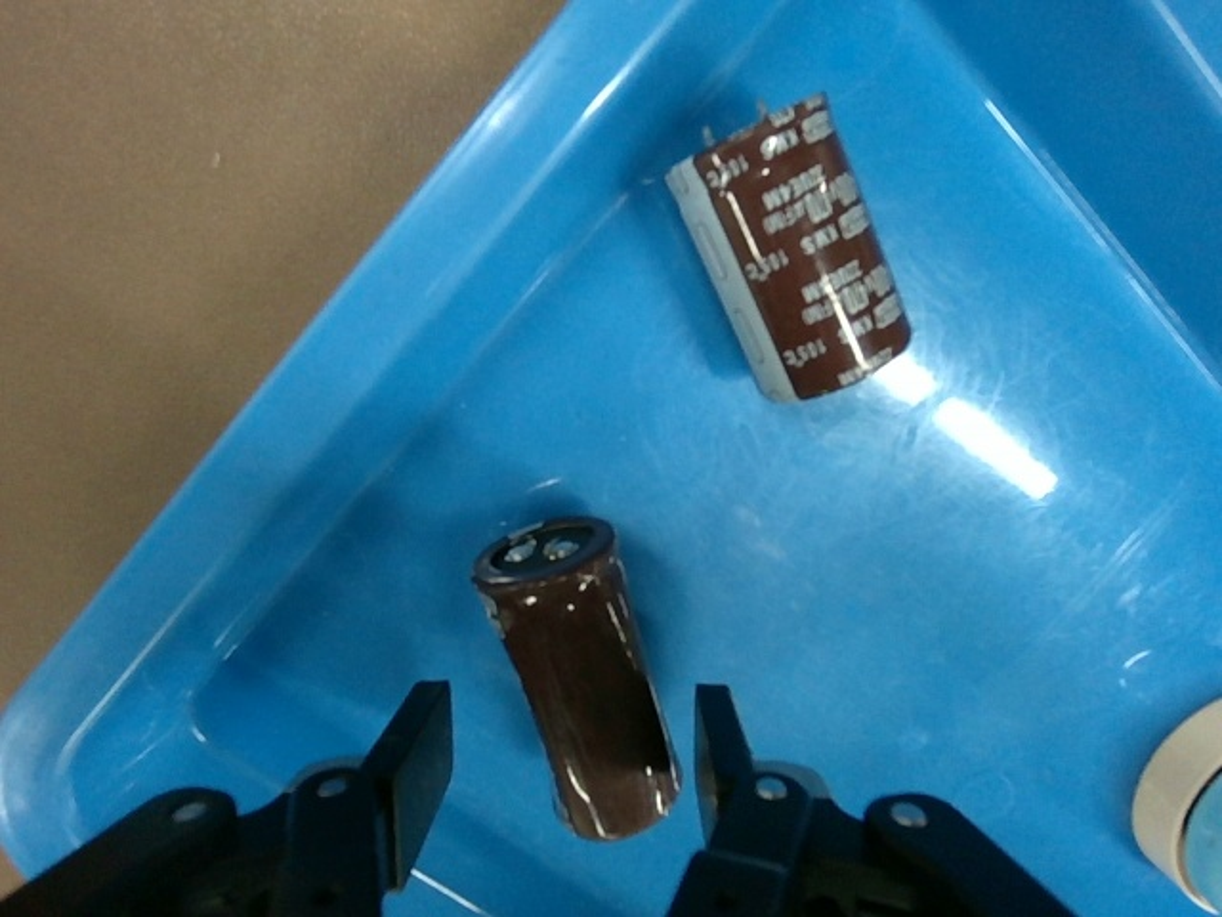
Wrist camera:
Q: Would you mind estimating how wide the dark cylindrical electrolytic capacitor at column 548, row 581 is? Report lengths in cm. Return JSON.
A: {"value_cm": 2}
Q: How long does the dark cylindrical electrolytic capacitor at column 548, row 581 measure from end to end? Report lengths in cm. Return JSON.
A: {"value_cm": 6}
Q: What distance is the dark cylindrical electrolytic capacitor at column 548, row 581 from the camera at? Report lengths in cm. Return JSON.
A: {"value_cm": 13}
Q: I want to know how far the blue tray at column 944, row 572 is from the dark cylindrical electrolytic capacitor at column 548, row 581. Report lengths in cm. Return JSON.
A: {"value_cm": 10}
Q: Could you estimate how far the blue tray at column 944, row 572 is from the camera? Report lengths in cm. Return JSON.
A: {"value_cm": 17}
